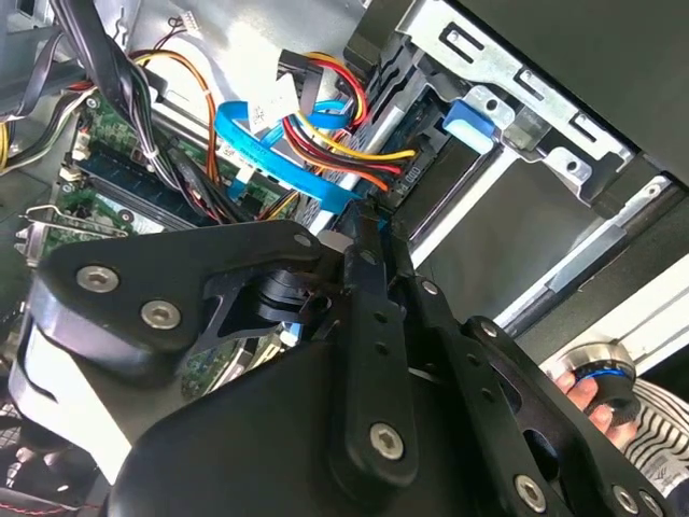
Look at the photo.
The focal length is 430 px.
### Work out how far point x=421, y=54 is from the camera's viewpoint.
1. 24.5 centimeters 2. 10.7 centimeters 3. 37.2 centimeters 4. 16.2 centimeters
4

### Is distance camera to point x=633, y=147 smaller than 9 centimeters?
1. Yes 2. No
2

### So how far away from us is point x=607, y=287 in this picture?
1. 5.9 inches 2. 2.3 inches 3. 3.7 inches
1

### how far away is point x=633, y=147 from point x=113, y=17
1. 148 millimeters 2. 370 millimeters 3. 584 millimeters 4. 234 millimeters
4

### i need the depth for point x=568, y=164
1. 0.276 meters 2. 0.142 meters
2

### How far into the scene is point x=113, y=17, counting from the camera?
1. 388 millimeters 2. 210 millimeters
2

